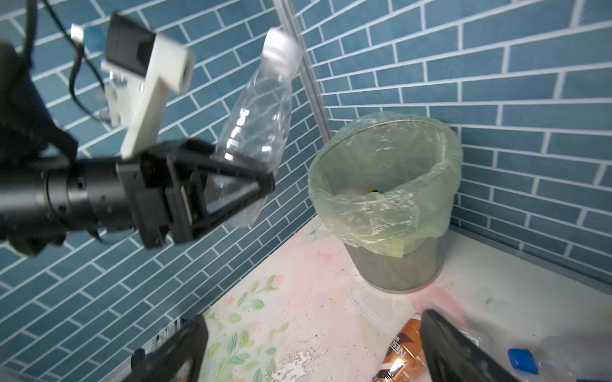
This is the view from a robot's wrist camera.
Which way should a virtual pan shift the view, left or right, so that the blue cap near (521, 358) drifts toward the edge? left
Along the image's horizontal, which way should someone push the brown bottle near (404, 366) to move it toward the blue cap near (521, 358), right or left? right
